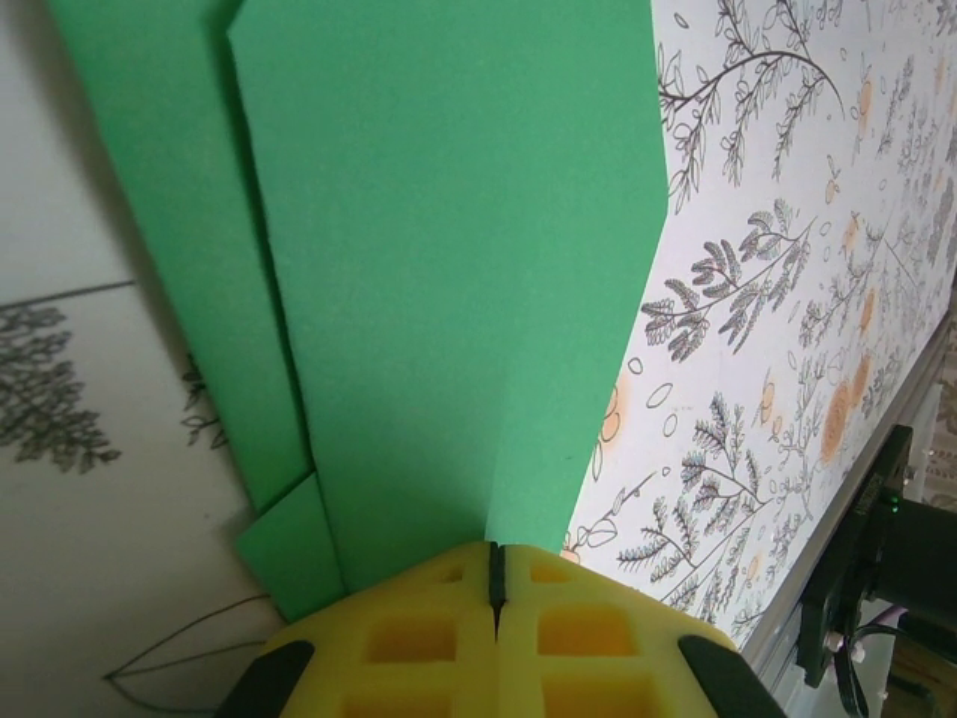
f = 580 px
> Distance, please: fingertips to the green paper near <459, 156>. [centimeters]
6.4 centimeters
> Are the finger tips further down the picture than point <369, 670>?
no
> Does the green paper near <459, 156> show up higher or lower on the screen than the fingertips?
higher
